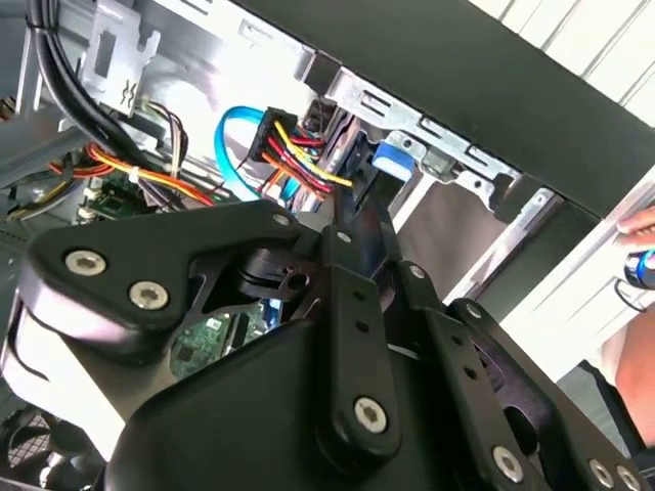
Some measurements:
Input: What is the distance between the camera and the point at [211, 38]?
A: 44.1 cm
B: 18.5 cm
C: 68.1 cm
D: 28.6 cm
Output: D
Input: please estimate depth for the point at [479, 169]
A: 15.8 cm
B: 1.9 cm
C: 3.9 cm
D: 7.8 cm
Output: A
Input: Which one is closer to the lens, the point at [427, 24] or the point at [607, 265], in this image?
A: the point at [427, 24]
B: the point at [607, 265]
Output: A
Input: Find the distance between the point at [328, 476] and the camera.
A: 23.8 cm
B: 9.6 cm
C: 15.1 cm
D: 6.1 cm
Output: D
